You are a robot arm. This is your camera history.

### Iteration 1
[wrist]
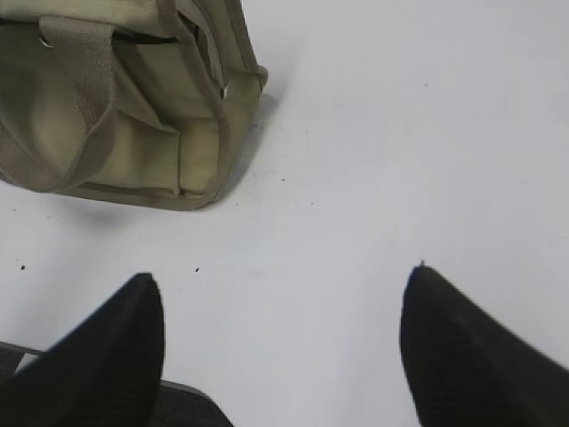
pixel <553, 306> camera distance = 13.5 inches.
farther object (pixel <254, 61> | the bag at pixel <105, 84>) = Pixel <254, 61>.

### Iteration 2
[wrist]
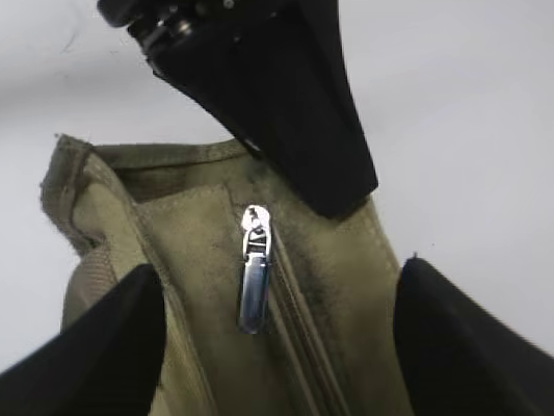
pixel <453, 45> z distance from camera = 17.5 inches.

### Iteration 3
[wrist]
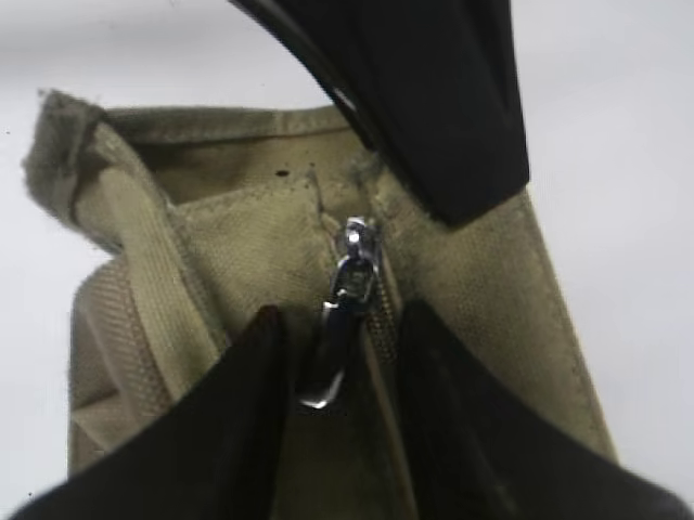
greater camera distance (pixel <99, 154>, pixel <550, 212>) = Pixel <550, 212>.
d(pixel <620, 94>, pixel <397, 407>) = 13.3 inches.
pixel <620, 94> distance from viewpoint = 14.7 inches.
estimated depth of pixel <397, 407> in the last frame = 4.8 inches.

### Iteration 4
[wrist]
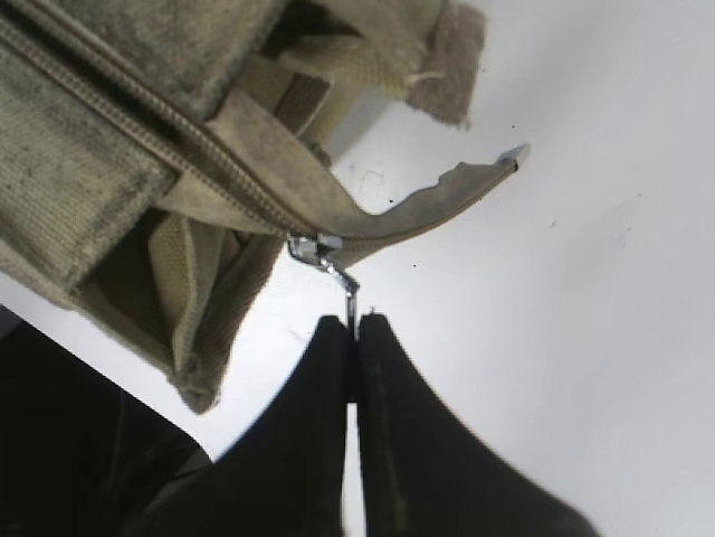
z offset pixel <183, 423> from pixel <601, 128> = 2.3 inches.
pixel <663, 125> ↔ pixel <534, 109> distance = 2.5 inches.
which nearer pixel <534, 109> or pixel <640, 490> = Pixel <534, 109>.
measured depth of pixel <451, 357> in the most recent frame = 12.3 inches.
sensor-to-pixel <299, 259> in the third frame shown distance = 4.9 inches.
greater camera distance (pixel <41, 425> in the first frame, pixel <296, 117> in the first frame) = Pixel <296, 117> in the first frame.
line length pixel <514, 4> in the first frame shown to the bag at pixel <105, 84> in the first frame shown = 15.9 inches.
